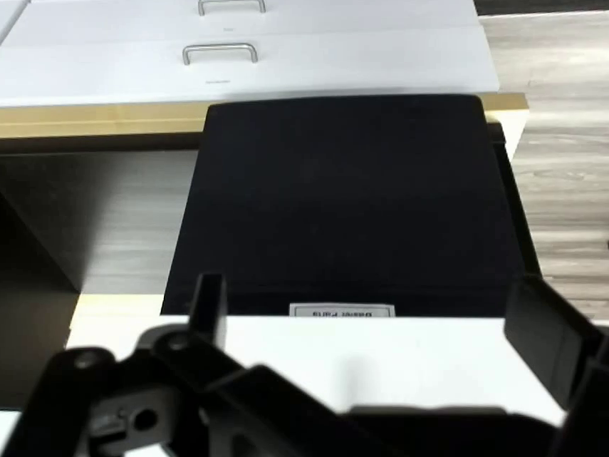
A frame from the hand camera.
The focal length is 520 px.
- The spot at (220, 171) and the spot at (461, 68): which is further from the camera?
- The spot at (461, 68).
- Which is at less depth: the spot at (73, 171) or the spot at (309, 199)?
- The spot at (309, 199).
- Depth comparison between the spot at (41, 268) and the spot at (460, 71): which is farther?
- The spot at (41, 268).
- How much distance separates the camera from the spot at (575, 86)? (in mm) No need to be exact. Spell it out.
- One thousand seven hundred nineteen millimetres.
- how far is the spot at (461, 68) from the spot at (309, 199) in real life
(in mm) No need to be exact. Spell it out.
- Three hundred forty-eight millimetres.
